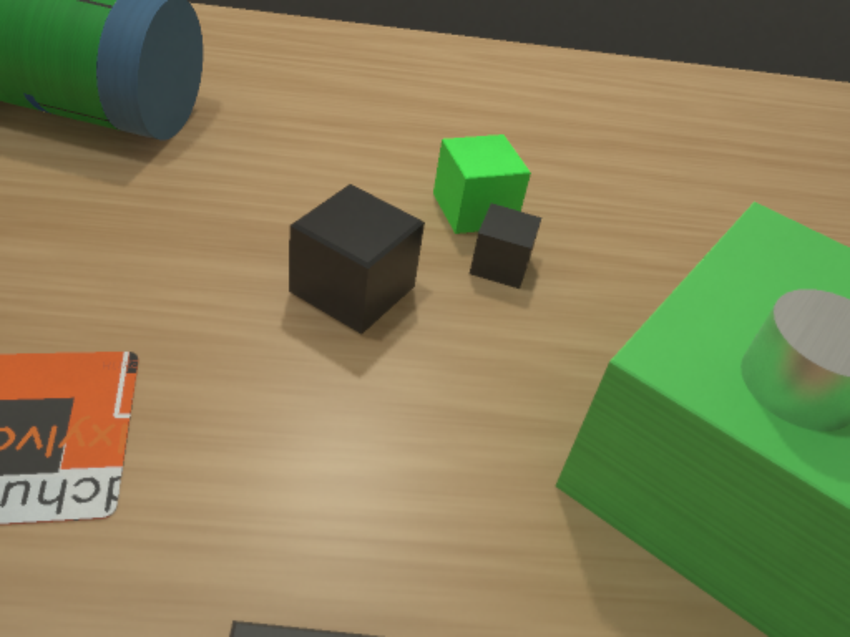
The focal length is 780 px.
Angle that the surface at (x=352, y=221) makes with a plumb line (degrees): 90 degrees
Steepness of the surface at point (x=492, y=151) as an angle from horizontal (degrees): 0 degrees
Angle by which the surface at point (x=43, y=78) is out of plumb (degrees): 1 degree
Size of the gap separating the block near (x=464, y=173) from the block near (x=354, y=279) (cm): 3.4 cm
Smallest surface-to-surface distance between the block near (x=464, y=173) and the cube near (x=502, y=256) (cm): 0.7 cm
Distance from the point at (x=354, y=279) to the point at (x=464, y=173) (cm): 6.5 cm
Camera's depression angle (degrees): 44 degrees
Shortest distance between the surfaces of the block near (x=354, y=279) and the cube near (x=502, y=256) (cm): 2.1 cm
